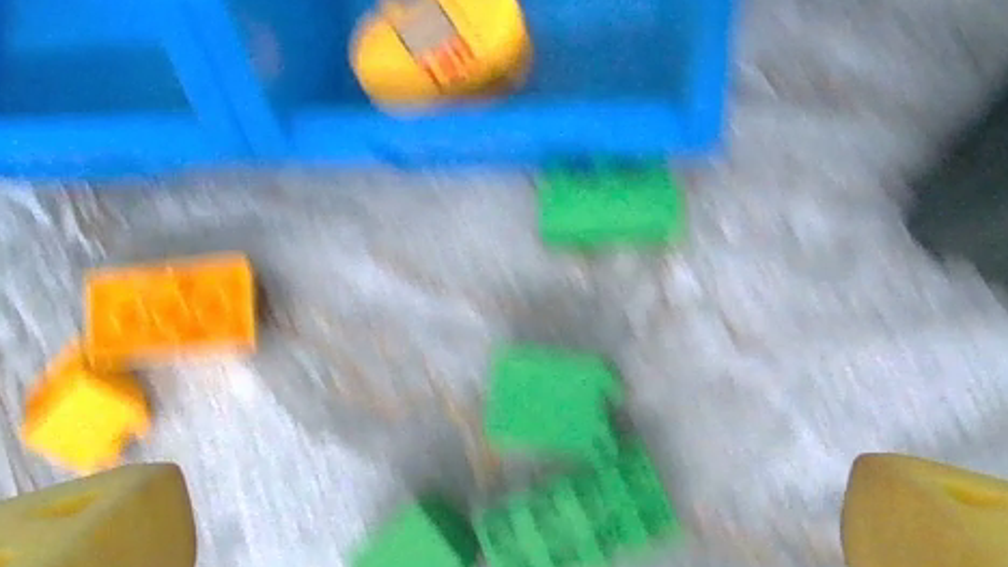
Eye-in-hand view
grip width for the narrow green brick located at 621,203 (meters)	0.027
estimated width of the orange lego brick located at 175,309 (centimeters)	3.6
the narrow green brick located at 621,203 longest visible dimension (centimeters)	4.8
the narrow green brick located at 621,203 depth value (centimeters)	28.2
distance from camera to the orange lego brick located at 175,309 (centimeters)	30.7
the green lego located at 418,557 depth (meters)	0.271
